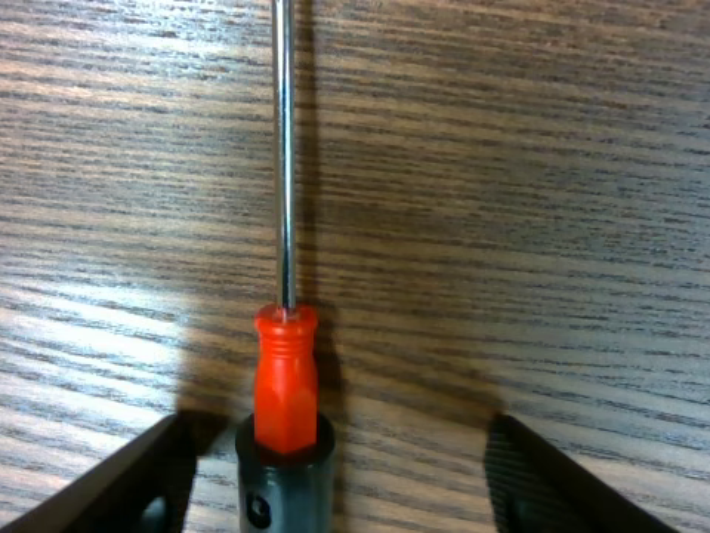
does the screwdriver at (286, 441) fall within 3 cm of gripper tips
yes
